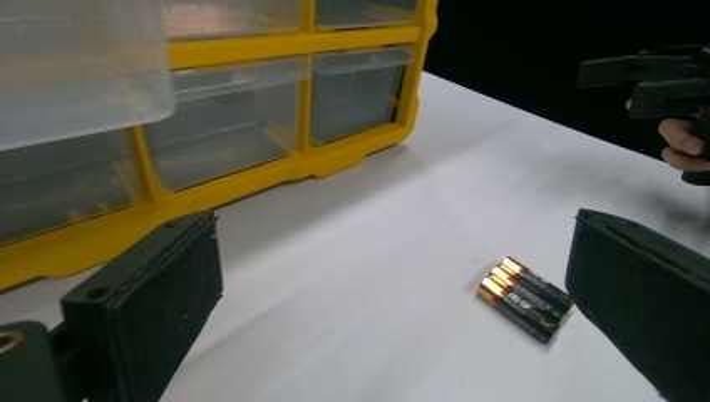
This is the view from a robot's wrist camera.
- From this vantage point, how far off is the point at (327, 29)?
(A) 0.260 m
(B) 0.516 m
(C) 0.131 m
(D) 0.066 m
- A
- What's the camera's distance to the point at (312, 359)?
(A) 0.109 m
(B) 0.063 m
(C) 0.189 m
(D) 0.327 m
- C
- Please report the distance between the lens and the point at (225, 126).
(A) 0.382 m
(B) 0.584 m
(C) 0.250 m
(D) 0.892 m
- C
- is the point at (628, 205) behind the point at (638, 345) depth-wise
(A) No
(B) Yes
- B
